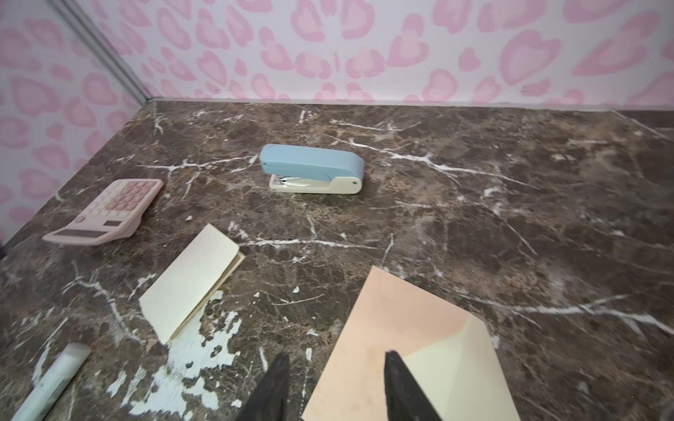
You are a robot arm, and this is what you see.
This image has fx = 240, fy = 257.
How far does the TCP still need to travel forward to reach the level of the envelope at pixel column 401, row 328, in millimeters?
110
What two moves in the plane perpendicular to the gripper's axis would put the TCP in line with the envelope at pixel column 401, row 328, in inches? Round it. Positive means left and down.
-3, 5
